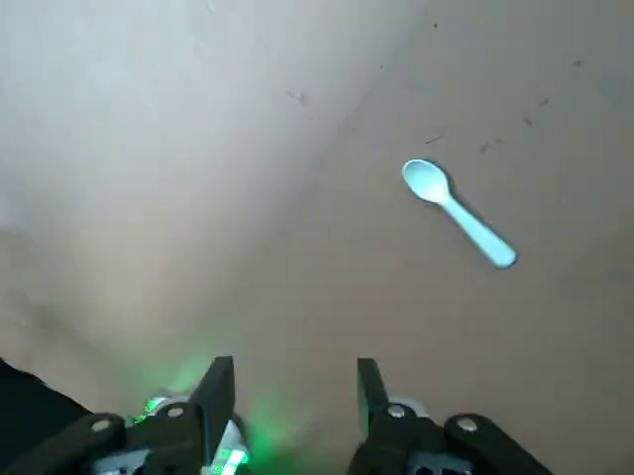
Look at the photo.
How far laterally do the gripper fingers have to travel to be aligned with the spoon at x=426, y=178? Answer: 117mm right.
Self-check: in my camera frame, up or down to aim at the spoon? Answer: Up.
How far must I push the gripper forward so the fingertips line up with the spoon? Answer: 246mm.
